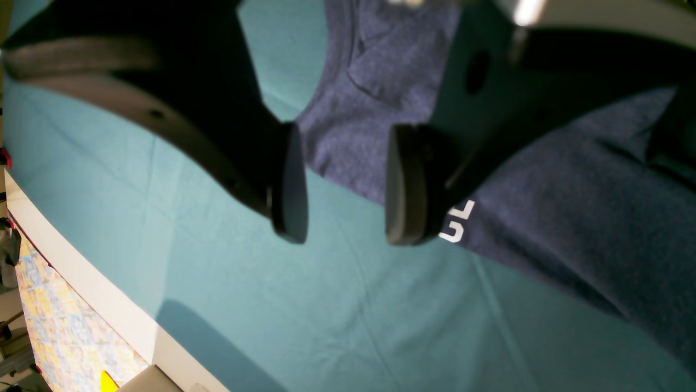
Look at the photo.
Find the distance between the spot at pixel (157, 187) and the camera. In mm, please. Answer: 453 mm, roughly.
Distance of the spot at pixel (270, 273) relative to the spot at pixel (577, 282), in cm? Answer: I get 33.5 cm.
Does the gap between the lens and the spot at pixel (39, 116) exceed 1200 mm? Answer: No.
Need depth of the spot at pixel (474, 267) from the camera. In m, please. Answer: That's 0.278 m.
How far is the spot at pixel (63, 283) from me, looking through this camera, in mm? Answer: The camera is 713 mm from the spot at pixel (63, 283).
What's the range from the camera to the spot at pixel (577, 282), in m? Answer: Maybe 0.239 m.
